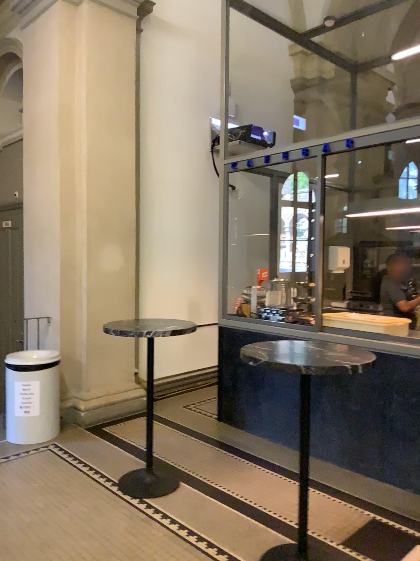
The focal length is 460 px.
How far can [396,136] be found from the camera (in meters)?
3.23

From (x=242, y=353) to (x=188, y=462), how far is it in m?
1.67

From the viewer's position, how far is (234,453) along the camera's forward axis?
3.72 metres

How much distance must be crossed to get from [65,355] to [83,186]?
1.61 metres

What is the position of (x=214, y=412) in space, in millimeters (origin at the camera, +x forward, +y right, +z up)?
(4676, 53, -1382)

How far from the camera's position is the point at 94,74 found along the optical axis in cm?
446

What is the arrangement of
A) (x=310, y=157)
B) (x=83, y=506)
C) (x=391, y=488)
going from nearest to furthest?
(x=83, y=506) < (x=391, y=488) < (x=310, y=157)

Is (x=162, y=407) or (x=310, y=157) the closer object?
(x=310, y=157)

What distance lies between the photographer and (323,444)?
143 inches

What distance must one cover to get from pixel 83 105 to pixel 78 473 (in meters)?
3.21

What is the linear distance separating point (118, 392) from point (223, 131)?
2.75m

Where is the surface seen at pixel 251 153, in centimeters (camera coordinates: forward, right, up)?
(418, 38, 108)

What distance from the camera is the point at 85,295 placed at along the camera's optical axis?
4406 millimetres

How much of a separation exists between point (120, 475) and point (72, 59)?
3737 mm

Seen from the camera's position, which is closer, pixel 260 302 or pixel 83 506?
pixel 83 506

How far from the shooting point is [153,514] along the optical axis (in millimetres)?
2836

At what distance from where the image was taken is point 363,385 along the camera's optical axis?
340 cm

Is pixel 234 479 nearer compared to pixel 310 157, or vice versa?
pixel 234 479

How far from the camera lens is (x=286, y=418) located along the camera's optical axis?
12.8 feet

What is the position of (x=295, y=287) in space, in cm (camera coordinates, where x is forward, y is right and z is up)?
(443, 82, -12)

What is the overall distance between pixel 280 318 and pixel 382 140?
172 cm

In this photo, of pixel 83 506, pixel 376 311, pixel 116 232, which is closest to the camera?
pixel 83 506

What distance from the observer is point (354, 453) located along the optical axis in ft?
11.4
